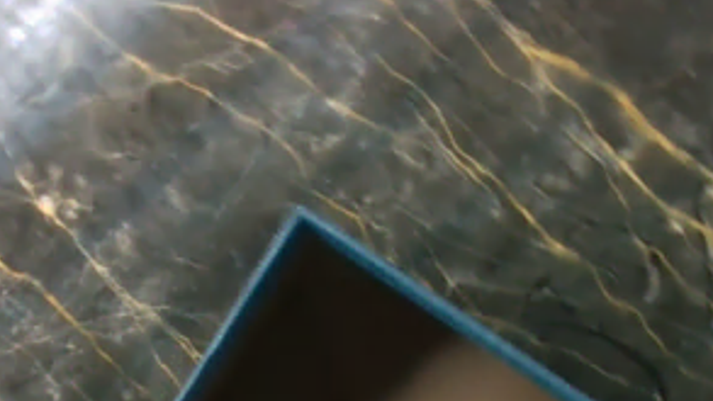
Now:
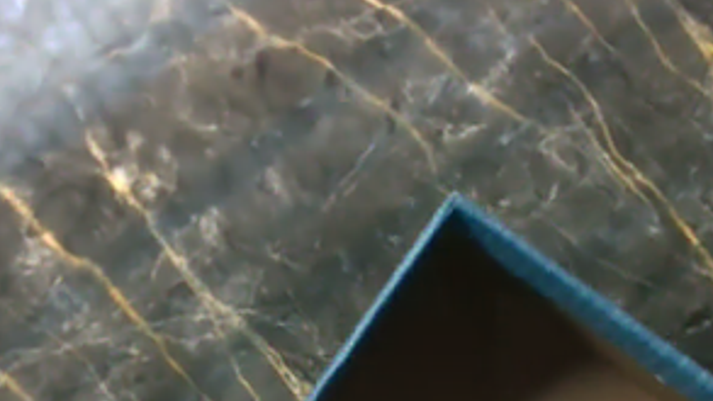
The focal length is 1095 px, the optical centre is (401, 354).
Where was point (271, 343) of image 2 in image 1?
[183, 333]
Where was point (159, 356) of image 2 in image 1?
[92, 349]
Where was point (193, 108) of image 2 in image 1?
[100, 140]
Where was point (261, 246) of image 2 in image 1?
[168, 252]
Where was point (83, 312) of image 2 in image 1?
[28, 317]
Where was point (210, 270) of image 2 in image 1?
[127, 276]
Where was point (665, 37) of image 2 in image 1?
[491, 45]
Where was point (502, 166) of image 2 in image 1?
[363, 168]
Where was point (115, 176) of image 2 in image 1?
[42, 202]
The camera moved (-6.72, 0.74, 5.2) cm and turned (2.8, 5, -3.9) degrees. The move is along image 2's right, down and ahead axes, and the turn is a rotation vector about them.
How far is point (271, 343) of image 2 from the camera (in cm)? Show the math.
In image 1: (183, 333)
Lens distortion: small
Corrected for the turn = (183, 333) rotated by (-2.8, -5, 3.9) degrees = (82, 368)
Shift in x = 82 - 271 = -189 px
Pixels from centre = 82 - 401 = -319 px
Depth = (focal length * move right - pixels from centre * move ahead) / shift = (1095 * (-6.72) - (-319) * 5.2) / (-189) = (-7358.4 - (-1658.8)) / (-189) = -5699.6 / (-189) = 30.2 cm
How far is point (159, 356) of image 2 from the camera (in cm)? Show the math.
In image 1: (92, 349)
Lens distortion: small
Corrected for the turn = (92, 349) rotated by (-2.8, -5, 3.9) degrees = (-15, 378)
Shift in x = -15 - 159 = -174 px
Pixels from centre = -15 - 401 = -416 px
Depth = (focal length * move right - pixels from centre * move ahead) / shift = (1095 * (-6.72) - (-416) * 5.2) / (-174) = (-7358.4 - (-2163.2)) / (-174) = -5195.2 / (-174) = 29.9 cm
